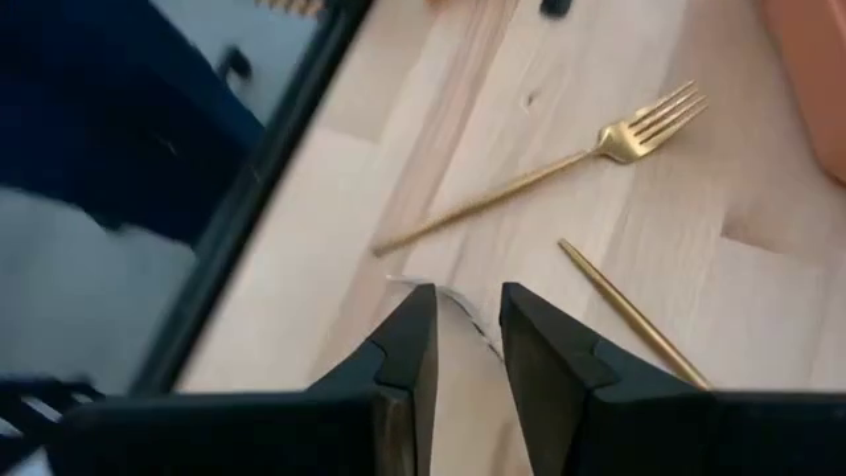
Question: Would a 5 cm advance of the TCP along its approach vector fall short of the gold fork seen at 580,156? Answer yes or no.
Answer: yes

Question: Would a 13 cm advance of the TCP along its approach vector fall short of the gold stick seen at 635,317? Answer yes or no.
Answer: no

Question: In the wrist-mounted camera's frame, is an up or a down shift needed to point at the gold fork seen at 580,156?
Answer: up

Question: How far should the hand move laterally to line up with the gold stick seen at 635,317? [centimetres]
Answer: right by 9.1 cm

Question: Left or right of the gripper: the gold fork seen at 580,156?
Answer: right

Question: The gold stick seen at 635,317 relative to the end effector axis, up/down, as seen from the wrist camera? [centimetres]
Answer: down by 4.9 cm

